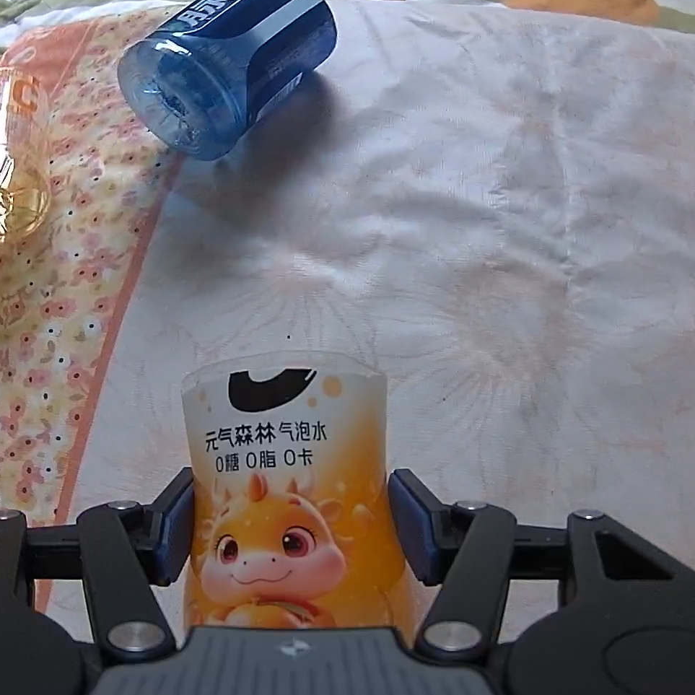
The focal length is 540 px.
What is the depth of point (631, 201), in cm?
19.3
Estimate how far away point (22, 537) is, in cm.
7.9
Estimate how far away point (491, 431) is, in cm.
17.1
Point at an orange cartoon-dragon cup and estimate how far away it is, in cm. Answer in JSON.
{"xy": [289, 487], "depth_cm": 10.5}
